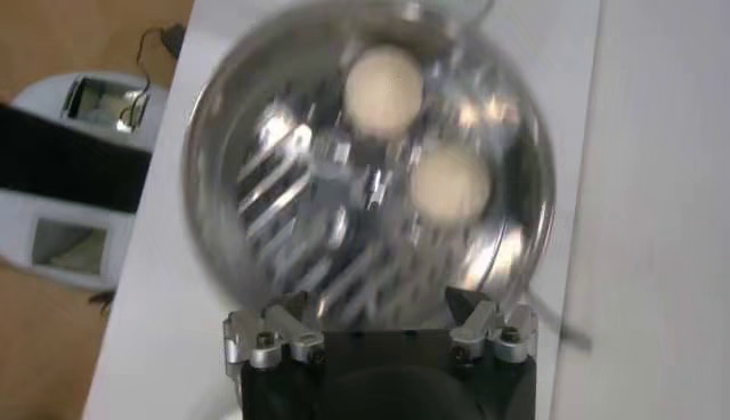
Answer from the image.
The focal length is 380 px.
Pixel (171,115) nearer to the lens than pixel (411,226)? Write 1 for yes and 0 for no.
Answer: 0
Work out whether pixel (92,29) or pixel (509,152) is the more distant one.
Answer: pixel (92,29)
how far away is the steamer at (285,183) from the camera in this shot
Answer: ~35 cm
Tell me the distance from the viewpoint to pixel (357,180).
Answer: ~36 cm
